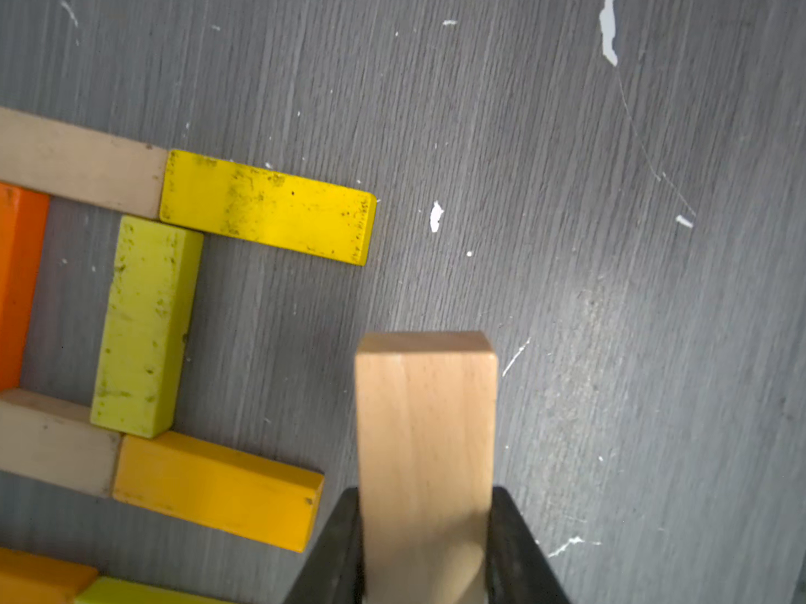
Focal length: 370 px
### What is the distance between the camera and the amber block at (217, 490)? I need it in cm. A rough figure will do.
17

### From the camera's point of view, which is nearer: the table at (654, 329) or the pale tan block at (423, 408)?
pale tan block

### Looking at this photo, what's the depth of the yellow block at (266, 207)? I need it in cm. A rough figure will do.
16

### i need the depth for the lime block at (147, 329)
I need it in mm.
162

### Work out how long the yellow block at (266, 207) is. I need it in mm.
92

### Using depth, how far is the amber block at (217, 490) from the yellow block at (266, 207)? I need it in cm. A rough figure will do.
12

